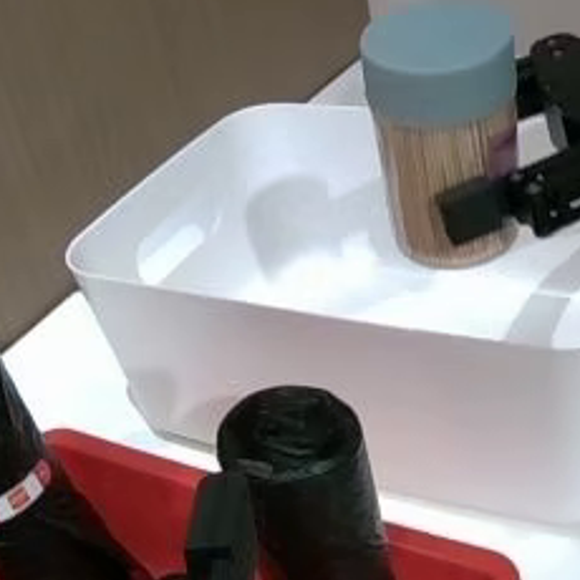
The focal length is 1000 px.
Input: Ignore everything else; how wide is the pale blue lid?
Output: 5.0 cm.
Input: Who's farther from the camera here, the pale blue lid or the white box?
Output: The white box.
